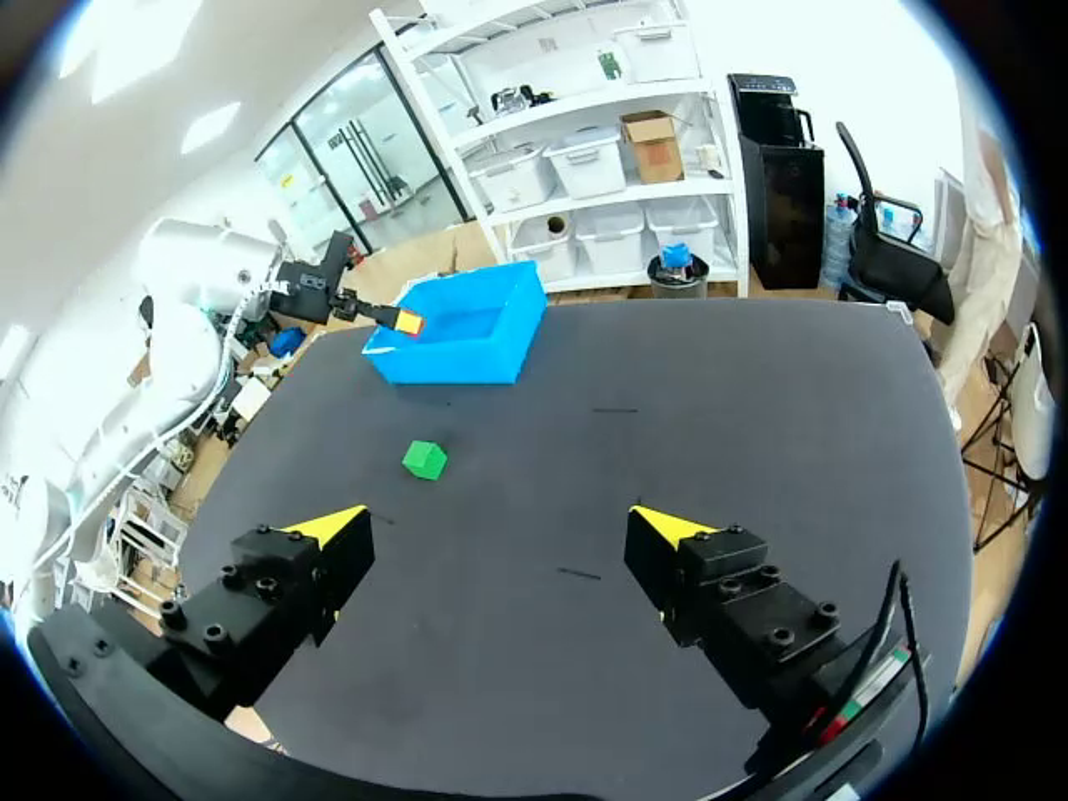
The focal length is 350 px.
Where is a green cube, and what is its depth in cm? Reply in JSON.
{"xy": [424, 459], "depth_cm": 34.7}
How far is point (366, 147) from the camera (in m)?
2.889
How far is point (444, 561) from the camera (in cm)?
29.2
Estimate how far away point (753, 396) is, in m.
0.280
